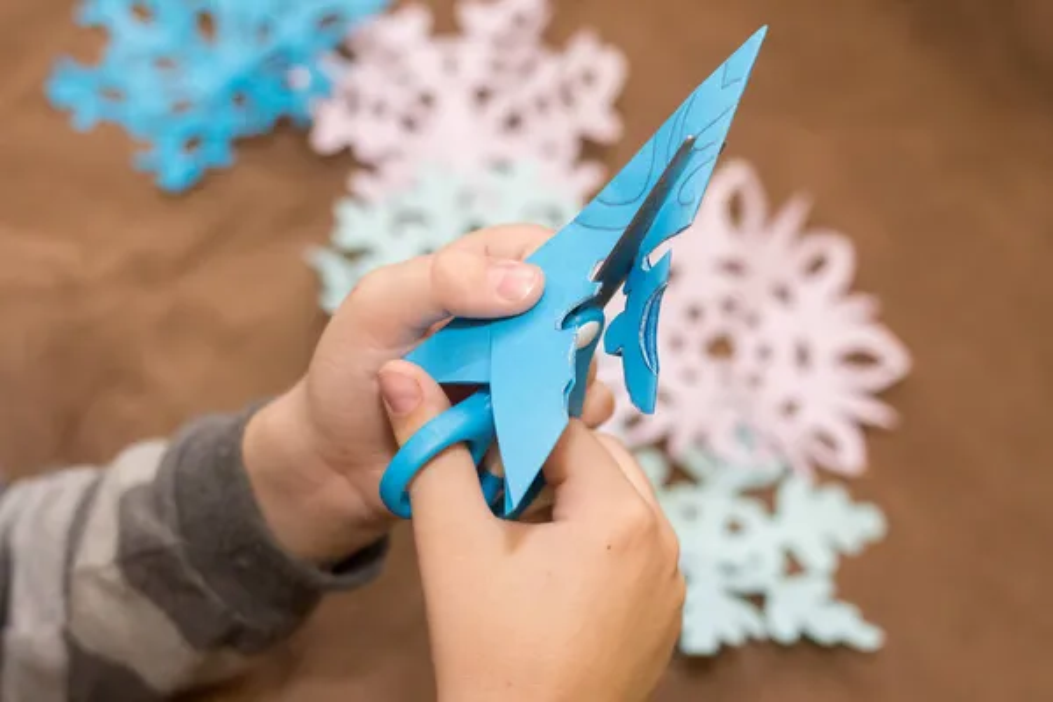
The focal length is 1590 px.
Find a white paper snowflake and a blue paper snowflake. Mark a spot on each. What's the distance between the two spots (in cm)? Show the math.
White paper snowflake: pixel (764, 341), depth ≈ 67.7 cm
Blue paper snowflake: pixel (764, 553), depth ≈ 62.7 cm
Offset in the image plane ≈ 8.5 cm
Depth offset = 67.7 - 62.7 = 5.0 cm
Total distance = √(offset in the image plane² + depth offset²) = √(8.5² + 5.0²) = 9.9 cm
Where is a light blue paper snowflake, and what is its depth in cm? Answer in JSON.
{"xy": [430, 222], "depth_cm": 67.9}
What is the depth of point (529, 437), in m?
0.414
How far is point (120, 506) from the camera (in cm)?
54.5
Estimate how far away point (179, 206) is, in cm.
68.5
